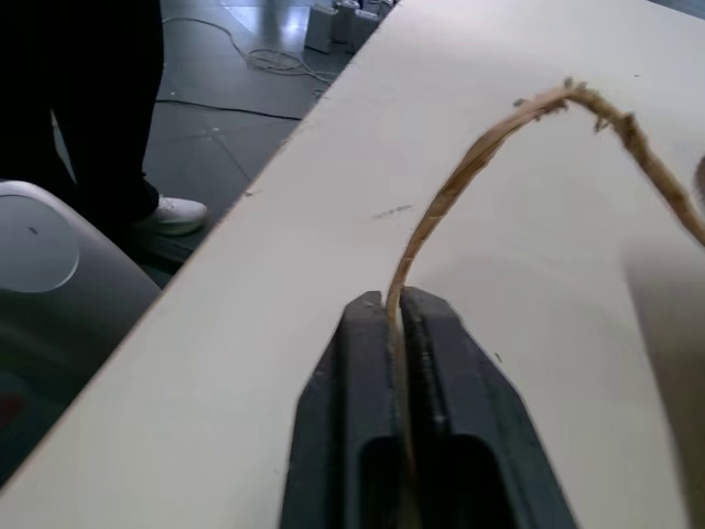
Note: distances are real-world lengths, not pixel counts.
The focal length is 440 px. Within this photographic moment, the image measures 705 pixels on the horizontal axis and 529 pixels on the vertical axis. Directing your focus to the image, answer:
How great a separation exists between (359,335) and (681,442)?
9.7 centimetres

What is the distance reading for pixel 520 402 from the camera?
67mm

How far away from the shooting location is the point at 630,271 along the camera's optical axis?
0.15 metres

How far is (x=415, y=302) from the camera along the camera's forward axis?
85 millimetres

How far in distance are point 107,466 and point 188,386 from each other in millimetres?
21

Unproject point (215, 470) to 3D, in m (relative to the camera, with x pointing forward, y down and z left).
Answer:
(0.085, 0.041, 0.027)

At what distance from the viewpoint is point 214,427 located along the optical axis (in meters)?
0.09

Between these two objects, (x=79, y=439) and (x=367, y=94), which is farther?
(x=367, y=94)

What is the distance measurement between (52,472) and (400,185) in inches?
4.99

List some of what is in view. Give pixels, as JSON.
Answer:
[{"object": "cord", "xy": [463, 177]}]

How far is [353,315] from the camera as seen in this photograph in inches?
3.28

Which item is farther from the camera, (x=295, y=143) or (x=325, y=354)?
(x=295, y=143)

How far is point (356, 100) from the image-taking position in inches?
7.75

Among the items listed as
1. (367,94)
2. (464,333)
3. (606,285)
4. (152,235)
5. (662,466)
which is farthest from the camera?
(152,235)

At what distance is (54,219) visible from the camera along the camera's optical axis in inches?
9.88

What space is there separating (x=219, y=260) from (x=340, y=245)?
0.04 metres

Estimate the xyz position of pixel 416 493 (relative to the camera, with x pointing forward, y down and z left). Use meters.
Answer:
(0.067, 0.036, -0.011)

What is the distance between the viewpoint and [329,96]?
19.6 centimetres
